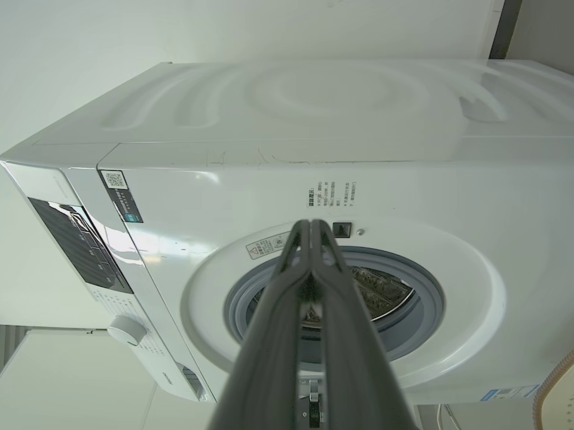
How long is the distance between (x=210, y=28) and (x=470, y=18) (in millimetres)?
653

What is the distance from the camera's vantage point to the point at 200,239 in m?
0.346

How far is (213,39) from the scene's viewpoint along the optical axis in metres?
0.760

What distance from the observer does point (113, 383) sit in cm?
134.1

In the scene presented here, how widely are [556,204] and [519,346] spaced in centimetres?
31.5

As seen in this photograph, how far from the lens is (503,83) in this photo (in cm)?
48.2

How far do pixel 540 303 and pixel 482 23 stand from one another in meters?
0.693

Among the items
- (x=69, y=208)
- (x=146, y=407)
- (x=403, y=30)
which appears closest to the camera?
(x=69, y=208)

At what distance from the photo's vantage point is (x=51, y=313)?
1.510m

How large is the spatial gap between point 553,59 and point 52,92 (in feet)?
4.168

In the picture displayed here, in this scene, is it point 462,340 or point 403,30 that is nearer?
point 462,340

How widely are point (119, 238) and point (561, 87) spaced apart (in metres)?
0.716

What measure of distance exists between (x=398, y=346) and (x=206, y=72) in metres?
0.636

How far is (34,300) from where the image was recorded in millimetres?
1448

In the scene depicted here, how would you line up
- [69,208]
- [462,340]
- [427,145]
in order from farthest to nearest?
[462,340] → [69,208] → [427,145]

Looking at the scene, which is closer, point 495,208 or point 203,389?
point 495,208

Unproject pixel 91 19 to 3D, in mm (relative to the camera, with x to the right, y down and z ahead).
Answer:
(-486, -488, 739)

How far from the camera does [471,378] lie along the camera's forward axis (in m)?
0.549

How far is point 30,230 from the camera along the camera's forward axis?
3.799ft

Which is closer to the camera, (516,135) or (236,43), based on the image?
(516,135)

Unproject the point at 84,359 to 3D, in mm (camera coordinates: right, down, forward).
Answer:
(-961, 687, 1438)

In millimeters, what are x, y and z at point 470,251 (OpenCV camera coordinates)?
(232, 46, 357)

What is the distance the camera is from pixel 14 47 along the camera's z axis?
0.786m
